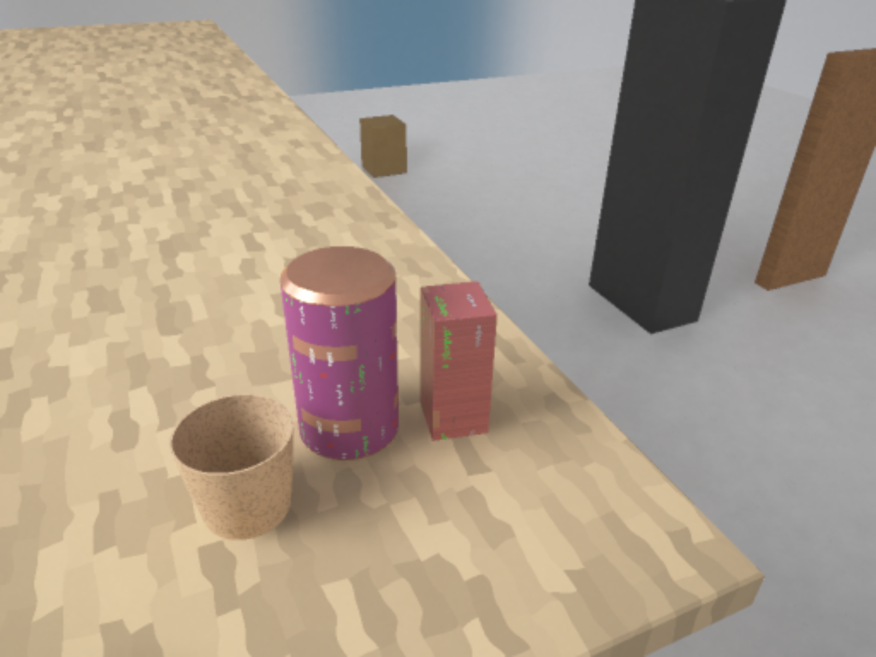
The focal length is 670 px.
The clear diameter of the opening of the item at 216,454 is 62 millimetres.
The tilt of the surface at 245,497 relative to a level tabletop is 83 deg.
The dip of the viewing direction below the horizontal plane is 33 deg.
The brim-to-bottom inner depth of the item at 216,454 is 55 millimetres.
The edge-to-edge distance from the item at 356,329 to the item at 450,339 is 19 millimetres.
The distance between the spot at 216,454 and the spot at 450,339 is 154 millimetres.
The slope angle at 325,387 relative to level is 90 deg.
